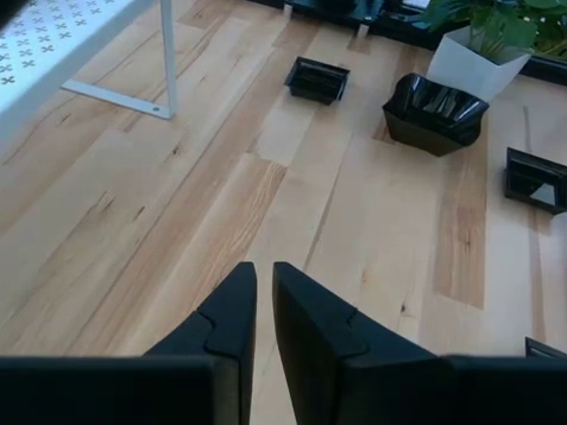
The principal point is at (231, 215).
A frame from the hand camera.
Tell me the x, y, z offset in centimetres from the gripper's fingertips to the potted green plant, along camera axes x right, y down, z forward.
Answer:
[25.2, -18.9, 23.5]
